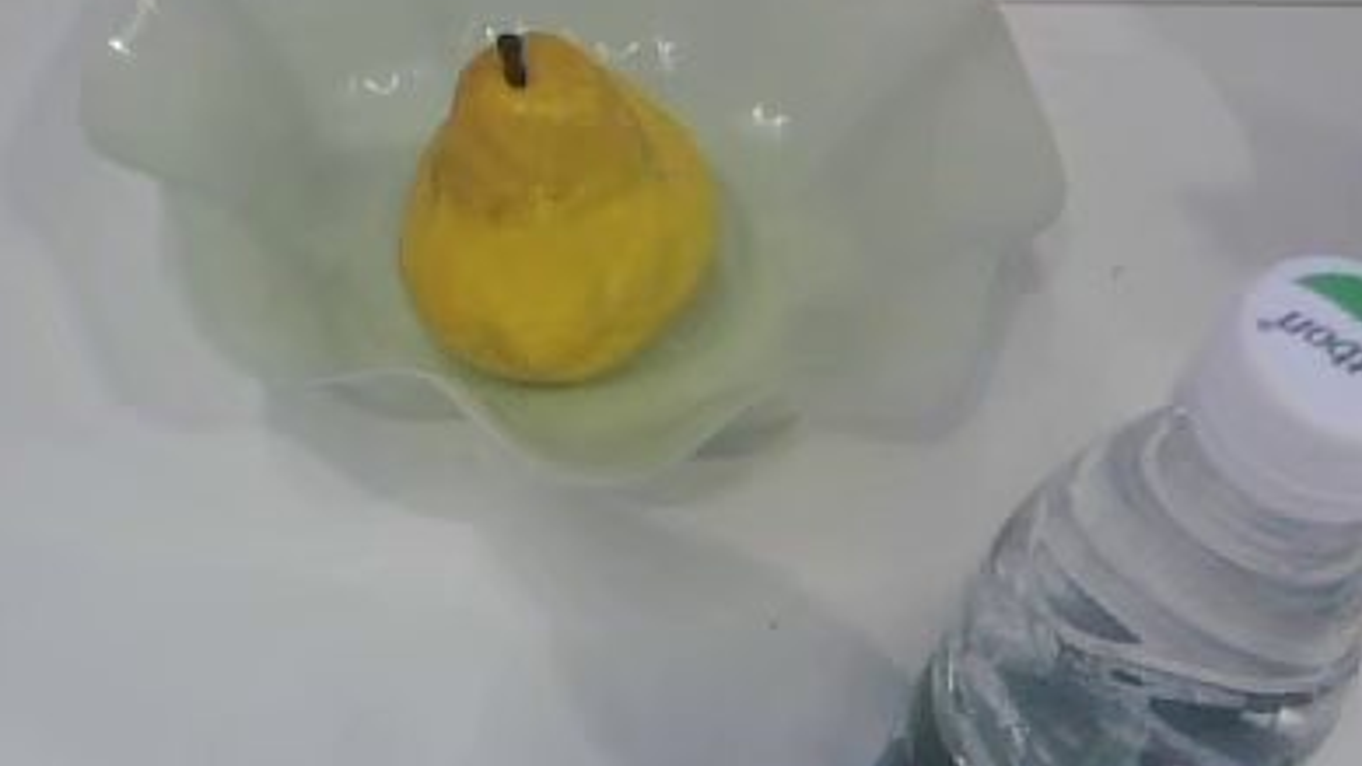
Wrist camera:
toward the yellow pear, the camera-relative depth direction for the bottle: farther
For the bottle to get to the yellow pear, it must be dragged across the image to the left.
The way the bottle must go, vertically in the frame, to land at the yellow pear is up.
